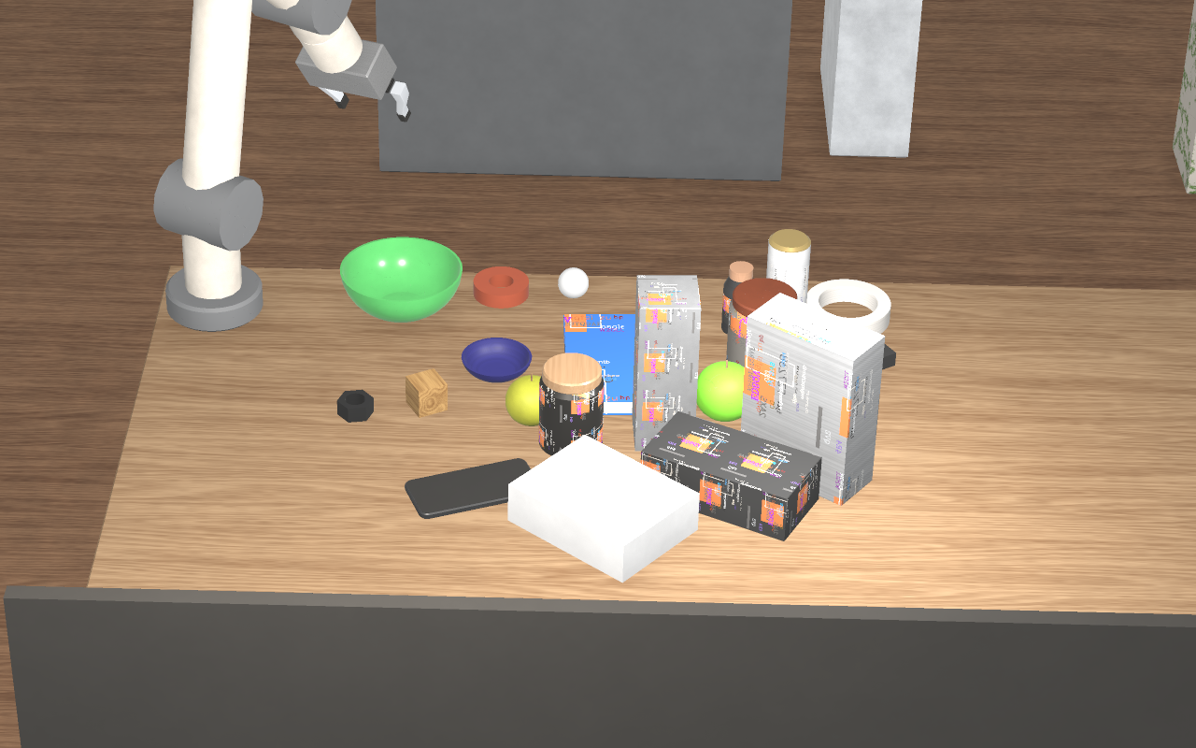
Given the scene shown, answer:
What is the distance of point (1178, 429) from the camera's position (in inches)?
137.98

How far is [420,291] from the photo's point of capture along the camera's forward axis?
372.0 centimetres

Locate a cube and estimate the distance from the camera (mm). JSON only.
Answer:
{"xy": [426, 393], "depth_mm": 3477}

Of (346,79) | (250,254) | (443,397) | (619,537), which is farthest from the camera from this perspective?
(250,254)

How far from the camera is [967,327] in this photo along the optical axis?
12.090ft

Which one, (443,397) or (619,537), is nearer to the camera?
(619,537)

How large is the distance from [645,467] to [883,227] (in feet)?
7.45

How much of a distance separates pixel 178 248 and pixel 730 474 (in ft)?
7.60

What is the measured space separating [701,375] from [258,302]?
592 millimetres

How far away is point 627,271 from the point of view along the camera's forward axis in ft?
17.57

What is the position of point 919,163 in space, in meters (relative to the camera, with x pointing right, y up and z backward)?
(0.639, 0.418, -5.717)

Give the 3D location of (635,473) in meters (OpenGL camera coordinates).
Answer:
(0.044, -0.115, -3.315)

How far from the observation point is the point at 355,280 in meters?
3.70

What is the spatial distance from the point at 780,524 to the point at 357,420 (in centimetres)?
54.7

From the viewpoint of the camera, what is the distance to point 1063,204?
559.4cm

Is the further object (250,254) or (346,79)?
(250,254)

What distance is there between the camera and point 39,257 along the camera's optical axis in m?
5.35

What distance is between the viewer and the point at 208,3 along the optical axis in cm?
346.4
